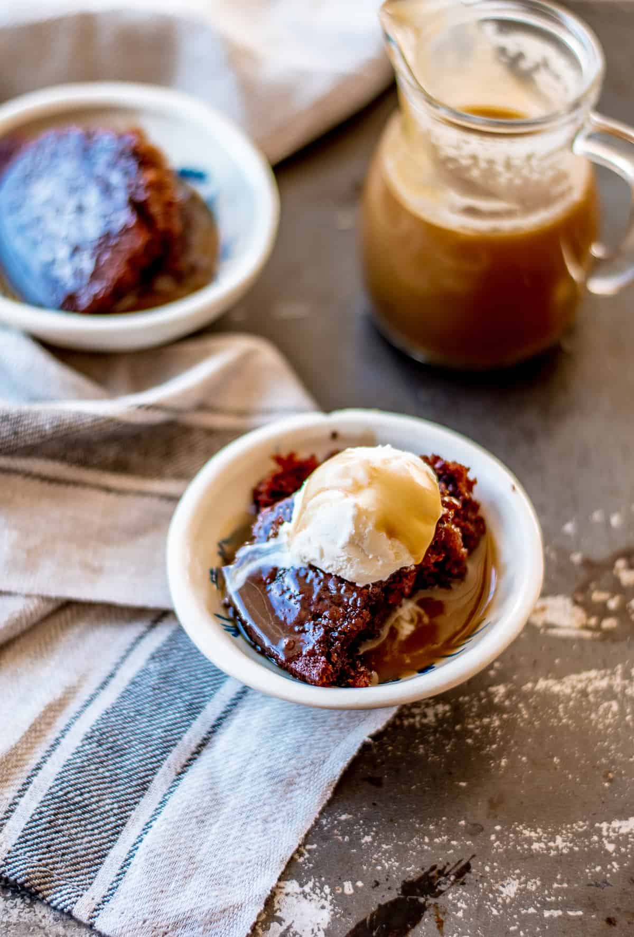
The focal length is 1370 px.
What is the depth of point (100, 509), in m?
0.55
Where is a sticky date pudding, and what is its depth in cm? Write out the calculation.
Location: (358, 547)
Edges: (223, 603), (485, 530)
Apparent size = √((485 - 223)² + (603 - 530)²) = 272 px
Actual size ≈ 9.3 cm
Depth = focal length × actual size / apparent size = 1370 × 9.3 / 272 = 46.8 cm
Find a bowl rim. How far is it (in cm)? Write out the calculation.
Location: (385, 690)
Edges: (169, 546), (532, 608)
Apparent size = √((532 - 169)² + (608 - 546)²) = 368 px
Actual size ≈ 12.5 cm
Depth = focal length × actual size / apparent size = 1370 × 12.5 / 368 = 46.5 cm
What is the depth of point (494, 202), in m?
0.55
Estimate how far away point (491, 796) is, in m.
0.49
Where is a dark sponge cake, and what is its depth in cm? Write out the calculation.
Location: (336, 603)
Edges: (251, 639), (476, 502)
Apparent size = √((476 - 251)² + (639 - 502)²) = 263 px
Actual size ≈ 9.0 cm
Depth = focal length × actual size / apparent size = 1370 × 9.0 / 263 = 46.9 cm
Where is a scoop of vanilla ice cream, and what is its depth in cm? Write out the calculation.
Location: (364, 514)
Edges: (287, 547), (437, 481)
Apparent size = √((437 - 287)² + (547 - 481)²) = 164 px
Actual size ≈ 5.4 cm
Depth = focal length × actual size / apparent size = 1370 × 5.4 / 164 = 45.1 cm
